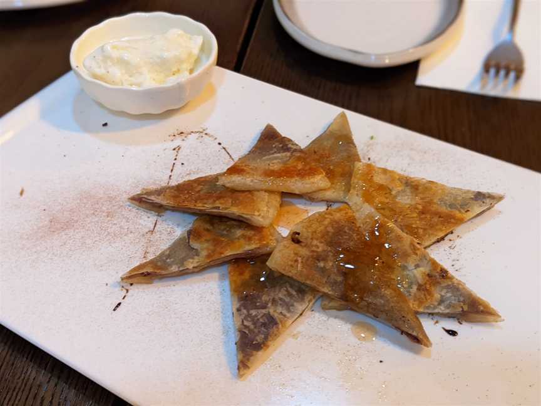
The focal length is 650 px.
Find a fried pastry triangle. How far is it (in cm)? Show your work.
Position in the image: (422, 275)
Edge pixels: (355, 216), (494, 321)
Span in pixels = sqrt((494 - 355)^2 + (321 - 216)^2) = 174 px
Real span: about 8.6 cm
Distance = focal length * real span / span in pixels = 650 * 8.6 / 174 = 32.1 cm
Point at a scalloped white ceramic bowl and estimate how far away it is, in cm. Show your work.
Position in the image: (144, 93)
Edge pixels: (71, 63), (215, 62)
Span in pixels = sqrt((215 - 71)^2 + (63 - 62)^2) = 144 px
Real span: about 8.7 cm
Distance = focal length * real span / span in pixels = 650 * 8.7 / 144 = 39.3 cm
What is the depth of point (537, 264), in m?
0.34
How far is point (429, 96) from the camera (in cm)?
45.8
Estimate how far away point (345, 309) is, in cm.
32.3
